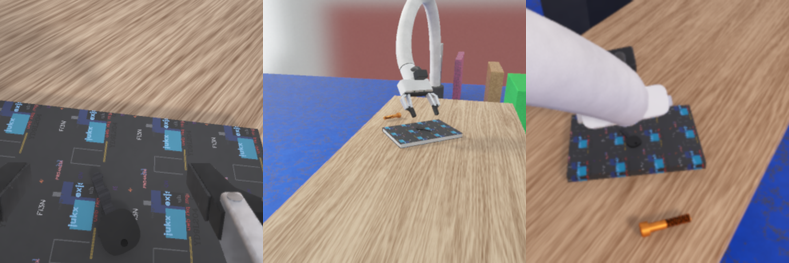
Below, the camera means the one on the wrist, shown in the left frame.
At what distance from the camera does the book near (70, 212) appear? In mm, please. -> 138 millimeters.
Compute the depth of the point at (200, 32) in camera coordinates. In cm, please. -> 25.3 centimeters.
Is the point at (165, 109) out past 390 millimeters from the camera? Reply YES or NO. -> NO.
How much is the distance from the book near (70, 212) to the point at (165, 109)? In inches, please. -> 4.4 inches.
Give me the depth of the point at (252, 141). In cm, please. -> 17.6 centimeters.
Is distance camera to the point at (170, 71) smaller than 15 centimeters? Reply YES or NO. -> NO.
